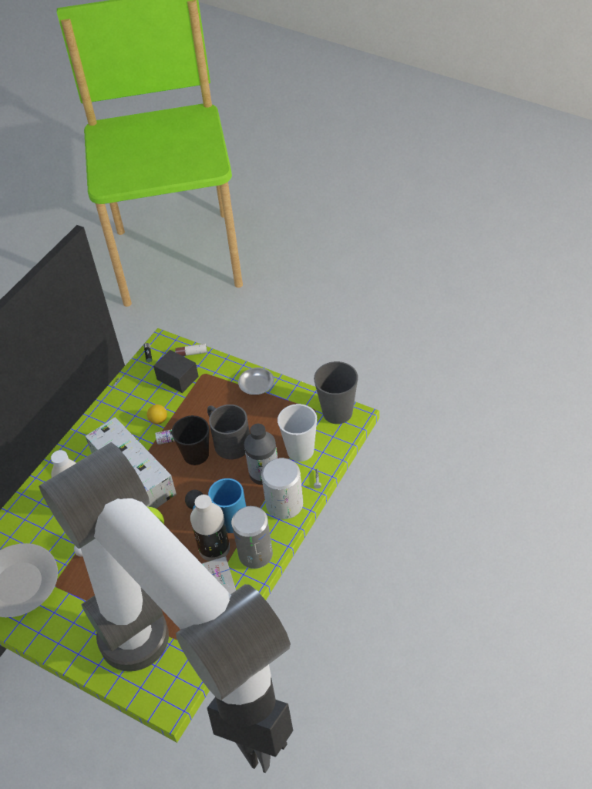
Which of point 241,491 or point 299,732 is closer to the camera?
point 241,491

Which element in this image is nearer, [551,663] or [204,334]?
[551,663]

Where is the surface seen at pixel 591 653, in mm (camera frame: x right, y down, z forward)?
(719, 629, 2352)

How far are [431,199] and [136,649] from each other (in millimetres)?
2275

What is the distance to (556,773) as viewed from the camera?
217.4cm

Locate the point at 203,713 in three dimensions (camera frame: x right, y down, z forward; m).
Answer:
(-0.221, 0.764, 2.317)

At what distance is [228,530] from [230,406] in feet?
0.868

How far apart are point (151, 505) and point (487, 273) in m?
1.727

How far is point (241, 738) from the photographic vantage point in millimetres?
1242

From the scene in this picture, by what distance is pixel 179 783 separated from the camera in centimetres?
221.3

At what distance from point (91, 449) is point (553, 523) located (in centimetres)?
128.0

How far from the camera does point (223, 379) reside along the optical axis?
2158 millimetres

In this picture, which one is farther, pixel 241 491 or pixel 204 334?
pixel 204 334

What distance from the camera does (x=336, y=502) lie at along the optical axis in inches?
105.66

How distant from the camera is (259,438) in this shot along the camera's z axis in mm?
1874

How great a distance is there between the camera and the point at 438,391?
2.922m

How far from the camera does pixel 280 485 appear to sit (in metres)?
1.827
